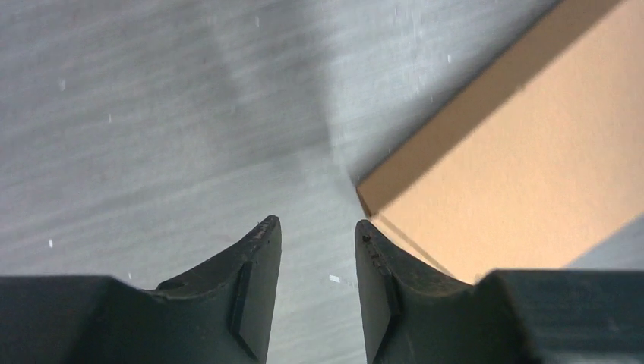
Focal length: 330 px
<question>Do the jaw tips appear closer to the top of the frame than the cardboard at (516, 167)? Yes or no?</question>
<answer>no</answer>
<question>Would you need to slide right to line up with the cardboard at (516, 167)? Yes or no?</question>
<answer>yes</answer>
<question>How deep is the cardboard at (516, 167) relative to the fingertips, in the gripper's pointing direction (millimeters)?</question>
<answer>32</answer>
